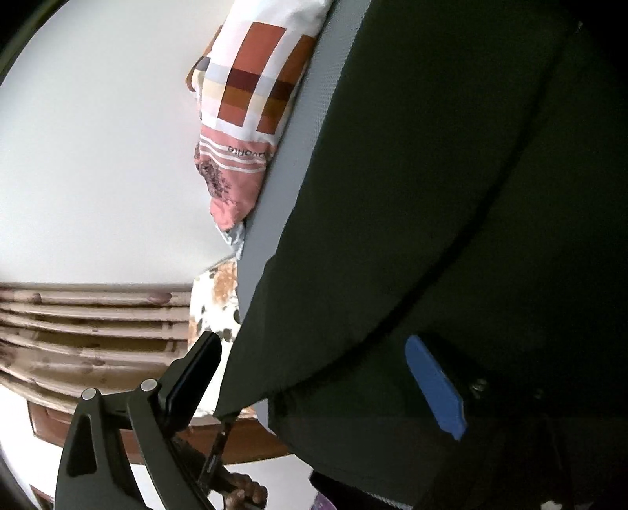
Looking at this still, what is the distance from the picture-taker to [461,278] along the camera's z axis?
0.094 m

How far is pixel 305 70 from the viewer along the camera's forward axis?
0.259 m

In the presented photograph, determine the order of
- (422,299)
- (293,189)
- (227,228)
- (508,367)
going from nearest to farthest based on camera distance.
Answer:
(508,367) < (422,299) < (293,189) < (227,228)

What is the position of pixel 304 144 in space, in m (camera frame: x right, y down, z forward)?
(-0.013, -0.149, 0.265)

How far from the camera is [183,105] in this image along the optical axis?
39.3 centimetres

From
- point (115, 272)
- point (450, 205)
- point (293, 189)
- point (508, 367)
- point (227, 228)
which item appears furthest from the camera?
point (115, 272)

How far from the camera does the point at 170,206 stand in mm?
657

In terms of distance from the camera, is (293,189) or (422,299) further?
(293,189)

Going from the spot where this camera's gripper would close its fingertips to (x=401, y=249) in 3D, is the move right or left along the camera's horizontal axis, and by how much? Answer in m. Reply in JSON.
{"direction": "right", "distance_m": 0.043}

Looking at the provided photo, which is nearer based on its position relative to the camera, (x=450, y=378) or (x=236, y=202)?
(x=450, y=378)

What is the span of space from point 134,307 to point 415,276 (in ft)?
4.442

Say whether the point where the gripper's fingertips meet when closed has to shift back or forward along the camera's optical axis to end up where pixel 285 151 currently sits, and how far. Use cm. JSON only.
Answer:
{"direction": "forward", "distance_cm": 20.6}

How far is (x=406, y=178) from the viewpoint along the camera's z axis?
10.7 cm

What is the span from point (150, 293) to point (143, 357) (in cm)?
33.9

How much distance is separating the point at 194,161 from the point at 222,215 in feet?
0.550

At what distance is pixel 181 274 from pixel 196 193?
0.529 meters

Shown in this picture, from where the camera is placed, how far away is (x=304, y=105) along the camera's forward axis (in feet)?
0.871

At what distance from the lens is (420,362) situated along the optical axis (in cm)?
9.3

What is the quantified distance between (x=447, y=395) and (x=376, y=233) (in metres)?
0.091

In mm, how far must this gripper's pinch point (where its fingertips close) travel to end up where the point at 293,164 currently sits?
245

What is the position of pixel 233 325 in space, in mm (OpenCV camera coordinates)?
(-283, 199, 795)

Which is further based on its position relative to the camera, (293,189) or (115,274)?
(115,274)

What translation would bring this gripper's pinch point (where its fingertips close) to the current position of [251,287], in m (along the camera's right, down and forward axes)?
(-0.159, 0.010, 0.454)

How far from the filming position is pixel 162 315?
1.031 m

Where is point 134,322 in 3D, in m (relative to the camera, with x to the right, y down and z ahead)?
(-0.938, 0.279, 0.978)

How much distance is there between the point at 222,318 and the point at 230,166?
61.3 centimetres

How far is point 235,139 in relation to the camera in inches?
12.97
